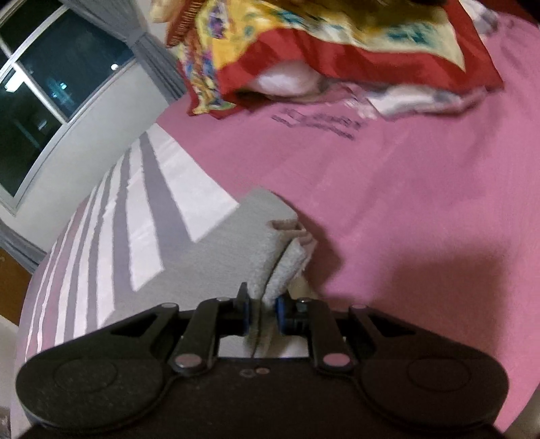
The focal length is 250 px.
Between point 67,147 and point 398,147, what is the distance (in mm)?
2085

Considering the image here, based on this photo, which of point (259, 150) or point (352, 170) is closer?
point (352, 170)

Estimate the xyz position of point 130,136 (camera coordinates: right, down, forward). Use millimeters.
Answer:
(-1039, -727, 1596)

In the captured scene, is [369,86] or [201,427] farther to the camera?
[369,86]

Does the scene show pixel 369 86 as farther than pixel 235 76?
No

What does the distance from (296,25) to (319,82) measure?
95mm

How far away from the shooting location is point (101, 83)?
1312mm

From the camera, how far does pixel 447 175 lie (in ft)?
0.51

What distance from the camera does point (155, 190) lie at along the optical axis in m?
0.41

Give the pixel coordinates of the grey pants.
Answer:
[243, 250]

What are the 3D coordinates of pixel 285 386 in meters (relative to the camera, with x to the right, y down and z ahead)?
(0.004, 0.035, 0.048)

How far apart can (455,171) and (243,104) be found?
0.38 meters

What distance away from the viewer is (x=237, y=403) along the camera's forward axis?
43 millimetres

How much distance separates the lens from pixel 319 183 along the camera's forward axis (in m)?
0.22

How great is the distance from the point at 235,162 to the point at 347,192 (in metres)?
0.18

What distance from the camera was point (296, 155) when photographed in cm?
26.5

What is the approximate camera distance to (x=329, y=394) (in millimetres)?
45

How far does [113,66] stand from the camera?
129.5 cm
